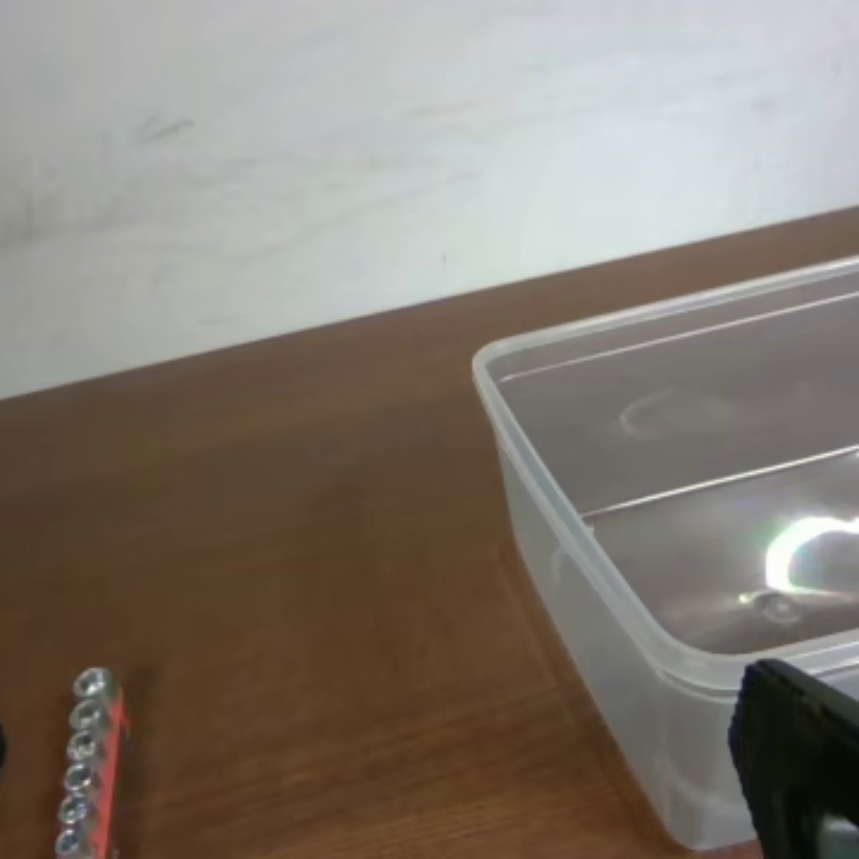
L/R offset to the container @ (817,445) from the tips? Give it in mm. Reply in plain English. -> The arm's lateral step to align the jaws with the container @ (817,445) is 215mm right.
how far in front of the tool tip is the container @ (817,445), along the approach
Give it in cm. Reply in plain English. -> Looking down the gripper's axis, the fingertips are behind the container @ (817,445) by 26.2cm.
